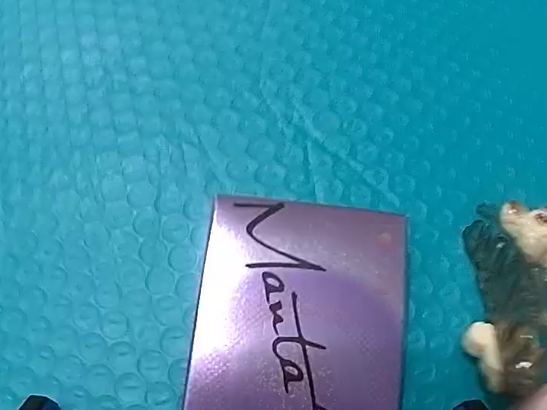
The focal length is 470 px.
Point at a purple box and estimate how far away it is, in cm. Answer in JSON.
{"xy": [292, 391], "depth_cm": 10.1}
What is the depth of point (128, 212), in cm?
12.7
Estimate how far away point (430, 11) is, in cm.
14.8
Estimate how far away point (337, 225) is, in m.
0.113
